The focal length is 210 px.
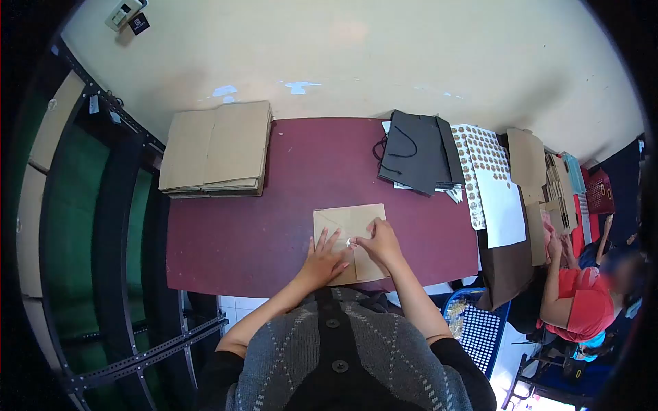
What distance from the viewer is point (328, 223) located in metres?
0.56

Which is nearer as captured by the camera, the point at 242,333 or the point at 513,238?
the point at 242,333

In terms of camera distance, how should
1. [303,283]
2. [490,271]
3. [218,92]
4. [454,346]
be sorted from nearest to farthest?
[454,346] → [303,283] → [218,92] → [490,271]

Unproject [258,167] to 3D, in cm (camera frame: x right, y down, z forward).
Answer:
(-20.9, -11.5, 55.6)

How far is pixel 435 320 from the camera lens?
0.36 m

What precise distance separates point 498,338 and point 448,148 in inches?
35.36

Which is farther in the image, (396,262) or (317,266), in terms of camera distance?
(317,266)

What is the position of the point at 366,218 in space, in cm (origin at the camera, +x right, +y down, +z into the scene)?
(9.3, 2.6, 56.6)

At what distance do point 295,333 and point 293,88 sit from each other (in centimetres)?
66.6

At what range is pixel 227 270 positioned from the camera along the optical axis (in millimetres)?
604

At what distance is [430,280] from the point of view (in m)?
0.66

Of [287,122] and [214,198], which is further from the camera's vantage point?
[287,122]

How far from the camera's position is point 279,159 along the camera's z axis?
2.354 feet

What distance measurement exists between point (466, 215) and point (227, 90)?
970 millimetres

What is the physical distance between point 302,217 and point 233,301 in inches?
41.13

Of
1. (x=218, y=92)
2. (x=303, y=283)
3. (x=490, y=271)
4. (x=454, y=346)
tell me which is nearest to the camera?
(x=454, y=346)

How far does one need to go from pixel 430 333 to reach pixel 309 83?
762 millimetres

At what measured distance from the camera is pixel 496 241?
62.3cm

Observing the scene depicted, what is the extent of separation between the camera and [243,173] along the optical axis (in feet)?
1.82

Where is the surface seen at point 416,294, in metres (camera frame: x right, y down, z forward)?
(0.177, 0.182, 0.391)

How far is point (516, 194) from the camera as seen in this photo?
2.321ft

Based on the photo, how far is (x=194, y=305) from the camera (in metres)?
1.15

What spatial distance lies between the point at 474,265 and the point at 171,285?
1.14 metres
